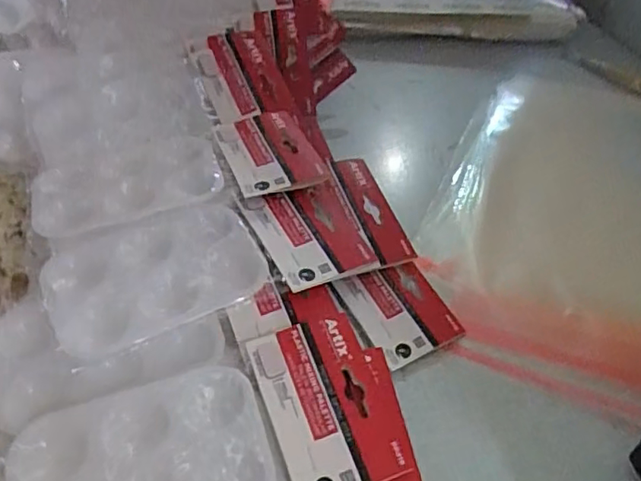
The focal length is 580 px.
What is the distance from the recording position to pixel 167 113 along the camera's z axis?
1.595 ft

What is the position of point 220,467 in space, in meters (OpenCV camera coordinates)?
(-0.051, 0.116, 0.301)

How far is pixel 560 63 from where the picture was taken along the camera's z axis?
2.066 ft

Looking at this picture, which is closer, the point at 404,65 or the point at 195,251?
the point at 195,251

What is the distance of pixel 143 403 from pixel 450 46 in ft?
1.663

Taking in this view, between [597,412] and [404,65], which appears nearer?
[597,412]

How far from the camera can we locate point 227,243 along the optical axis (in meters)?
0.380

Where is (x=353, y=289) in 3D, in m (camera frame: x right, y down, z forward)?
(0.023, 0.033, 0.390)

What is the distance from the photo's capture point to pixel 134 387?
32.7cm

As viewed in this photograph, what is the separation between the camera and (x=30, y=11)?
62.5 cm

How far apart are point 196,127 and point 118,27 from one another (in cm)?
13.5

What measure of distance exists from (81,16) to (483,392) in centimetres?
47.5

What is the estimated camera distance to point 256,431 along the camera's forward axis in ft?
1.027

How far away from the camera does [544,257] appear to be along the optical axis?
1.400ft

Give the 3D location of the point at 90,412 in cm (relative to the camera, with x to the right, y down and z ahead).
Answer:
(-12.1, 9.1, 31.9)

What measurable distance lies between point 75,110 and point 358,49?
298 millimetres

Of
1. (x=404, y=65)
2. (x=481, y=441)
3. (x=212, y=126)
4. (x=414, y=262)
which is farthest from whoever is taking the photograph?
(x=404, y=65)

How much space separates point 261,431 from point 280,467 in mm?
21

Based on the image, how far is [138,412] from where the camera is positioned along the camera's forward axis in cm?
31.8

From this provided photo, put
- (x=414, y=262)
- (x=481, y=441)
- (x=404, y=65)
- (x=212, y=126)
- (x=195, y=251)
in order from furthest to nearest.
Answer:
(x=404, y=65) > (x=212, y=126) > (x=414, y=262) > (x=195, y=251) > (x=481, y=441)

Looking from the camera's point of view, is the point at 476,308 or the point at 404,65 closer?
the point at 476,308

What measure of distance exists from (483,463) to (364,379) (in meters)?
0.083

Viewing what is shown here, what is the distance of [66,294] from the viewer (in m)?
0.356
